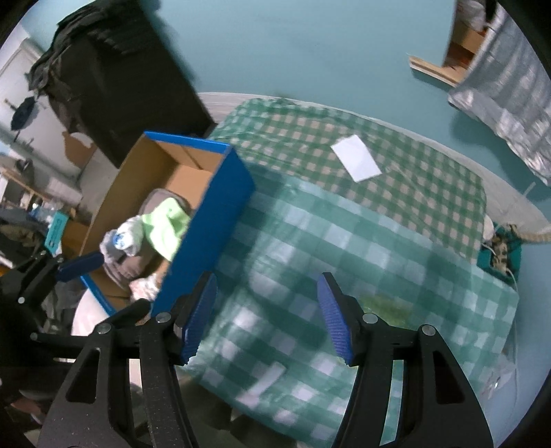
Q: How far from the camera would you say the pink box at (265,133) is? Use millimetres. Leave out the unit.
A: no pink box in this image
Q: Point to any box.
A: (214,221)
